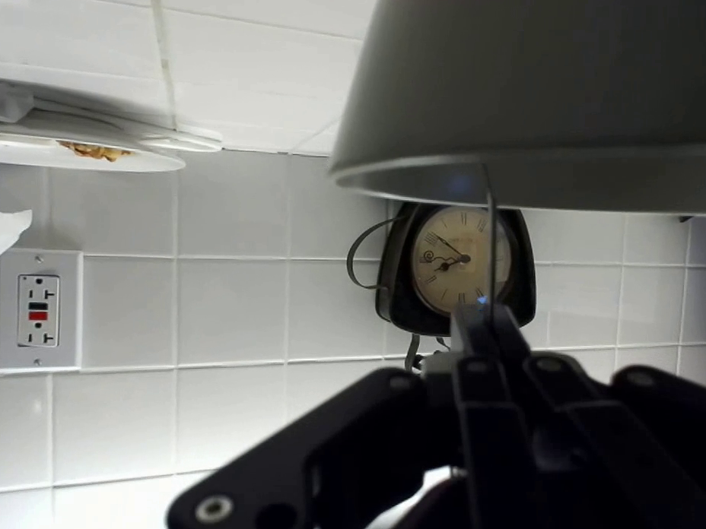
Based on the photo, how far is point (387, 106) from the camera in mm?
94

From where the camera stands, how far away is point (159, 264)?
1.849ft

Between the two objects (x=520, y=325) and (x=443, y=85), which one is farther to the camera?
(x=520, y=325)

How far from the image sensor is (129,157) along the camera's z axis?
464 mm

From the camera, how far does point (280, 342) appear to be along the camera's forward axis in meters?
0.600

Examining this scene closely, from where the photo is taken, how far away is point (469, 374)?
4.83 inches

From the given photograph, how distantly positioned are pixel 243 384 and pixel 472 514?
54.3 centimetres

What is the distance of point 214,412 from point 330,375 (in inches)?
4.97

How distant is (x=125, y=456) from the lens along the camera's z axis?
568 mm

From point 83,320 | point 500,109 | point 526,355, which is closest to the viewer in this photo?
point 500,109

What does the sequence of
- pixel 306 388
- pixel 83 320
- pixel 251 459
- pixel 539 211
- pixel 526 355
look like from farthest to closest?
pixel 539 211, pixel 306 388, pixel 83 320, pixel 526 355, pixel 251 459

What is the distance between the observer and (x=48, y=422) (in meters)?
0.547

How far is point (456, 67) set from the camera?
0.263 ft

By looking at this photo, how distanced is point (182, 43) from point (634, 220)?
63.8 cm

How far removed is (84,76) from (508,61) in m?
0.304

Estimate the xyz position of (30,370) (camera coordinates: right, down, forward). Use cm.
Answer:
(-30.0, 9.9, 53.6)

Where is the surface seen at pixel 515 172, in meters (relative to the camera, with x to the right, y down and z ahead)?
(0.054, -0.030, 0.182)

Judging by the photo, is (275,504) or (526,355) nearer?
(275,504)

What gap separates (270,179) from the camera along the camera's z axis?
23.08 inches

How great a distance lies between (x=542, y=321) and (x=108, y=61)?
1.841 feet

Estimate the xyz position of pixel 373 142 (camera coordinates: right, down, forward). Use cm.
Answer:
(0.4, -2.1, 9.7)

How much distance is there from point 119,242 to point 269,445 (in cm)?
50.2
